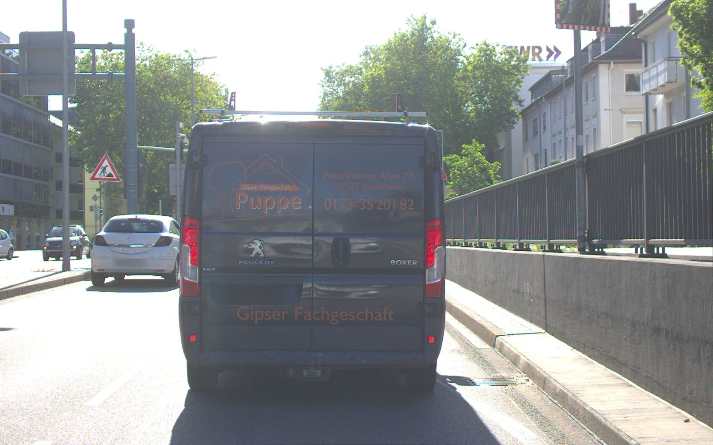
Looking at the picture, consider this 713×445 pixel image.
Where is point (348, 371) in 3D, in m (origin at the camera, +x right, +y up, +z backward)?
(-0.04, -1.11, -9.25)

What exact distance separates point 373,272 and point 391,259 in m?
0.17

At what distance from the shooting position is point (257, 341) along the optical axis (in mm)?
9329

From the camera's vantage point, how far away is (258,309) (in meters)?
9.25

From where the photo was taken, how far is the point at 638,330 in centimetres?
984

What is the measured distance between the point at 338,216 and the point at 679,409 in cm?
276

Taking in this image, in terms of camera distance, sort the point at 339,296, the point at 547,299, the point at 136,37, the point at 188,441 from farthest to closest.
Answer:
the point at 136,37
the point at 547,299
the point at 339,296
the point at 188,441

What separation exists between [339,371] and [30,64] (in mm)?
32067

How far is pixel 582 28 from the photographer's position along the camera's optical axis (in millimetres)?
12370

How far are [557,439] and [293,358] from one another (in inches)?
82.4

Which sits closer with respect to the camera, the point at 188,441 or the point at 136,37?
the point at 188,441

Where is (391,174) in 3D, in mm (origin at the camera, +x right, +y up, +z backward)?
(273, 319, -9372)

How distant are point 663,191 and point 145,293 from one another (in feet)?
46.0

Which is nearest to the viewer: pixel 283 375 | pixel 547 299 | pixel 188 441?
pixel 188 441

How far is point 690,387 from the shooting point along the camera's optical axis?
329 inches

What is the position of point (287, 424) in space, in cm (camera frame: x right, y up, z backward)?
(-47, -144, -890)

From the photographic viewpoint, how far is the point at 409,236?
932 cm

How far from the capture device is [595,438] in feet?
27.4

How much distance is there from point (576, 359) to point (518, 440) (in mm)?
3293

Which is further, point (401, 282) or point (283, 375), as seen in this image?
point (283, 375)

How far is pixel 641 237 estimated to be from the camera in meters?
11.1

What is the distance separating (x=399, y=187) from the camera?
9361 mm

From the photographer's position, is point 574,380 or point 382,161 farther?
point 574,380
